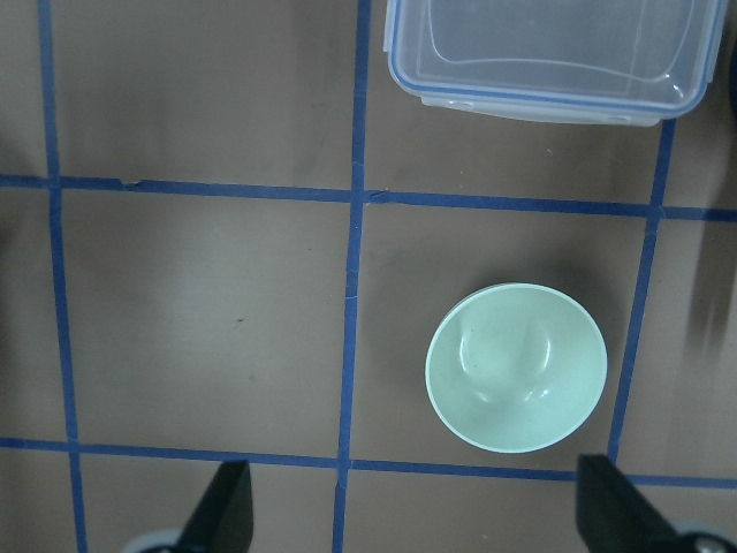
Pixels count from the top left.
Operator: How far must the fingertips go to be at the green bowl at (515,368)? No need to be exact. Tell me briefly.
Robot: 31 cm, roughly.
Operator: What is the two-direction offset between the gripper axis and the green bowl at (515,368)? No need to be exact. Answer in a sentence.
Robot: It's 11 cm right and 5 cm down in the gripper's frame.
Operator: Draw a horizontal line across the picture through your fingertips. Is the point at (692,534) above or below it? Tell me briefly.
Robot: The point at (692,534) appears below the fingertips in the picture.
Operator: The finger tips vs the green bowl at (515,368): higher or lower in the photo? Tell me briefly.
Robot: The finger tips are lower in the photo.
